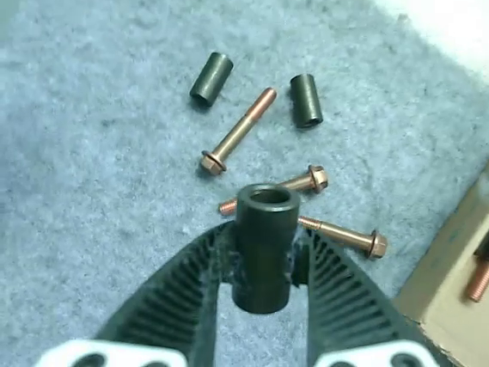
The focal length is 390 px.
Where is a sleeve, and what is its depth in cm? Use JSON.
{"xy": [265, 212], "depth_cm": 10.6}
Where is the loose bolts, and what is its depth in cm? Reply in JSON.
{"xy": [340, 235], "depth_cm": 25.8}
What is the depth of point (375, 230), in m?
0.258
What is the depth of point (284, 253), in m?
0.113
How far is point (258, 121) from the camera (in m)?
0.279
